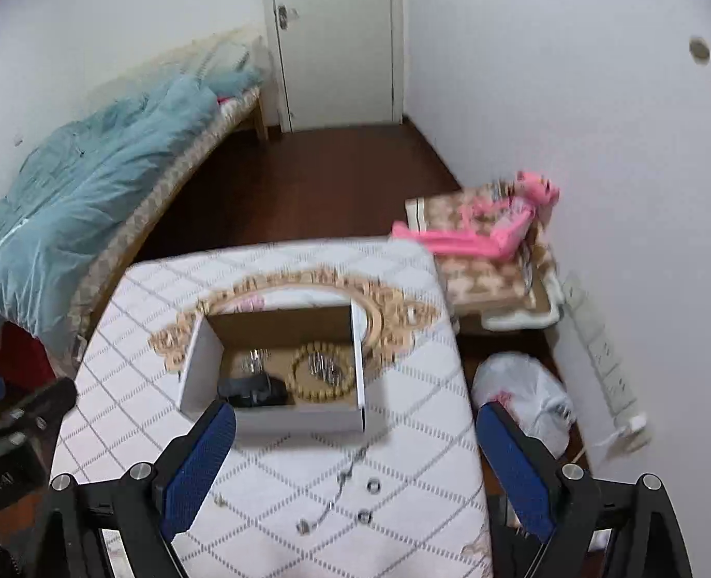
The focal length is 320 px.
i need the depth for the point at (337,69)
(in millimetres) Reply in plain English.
It's 1924 mm away.

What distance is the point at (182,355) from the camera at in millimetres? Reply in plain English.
It's 381 mm away.

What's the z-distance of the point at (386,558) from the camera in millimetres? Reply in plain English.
I'd estimate 214 mm.

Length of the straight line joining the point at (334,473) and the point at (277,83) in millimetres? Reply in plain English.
It's about 2458 mm.

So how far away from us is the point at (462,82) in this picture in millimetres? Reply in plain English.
Close to 1119 mm.

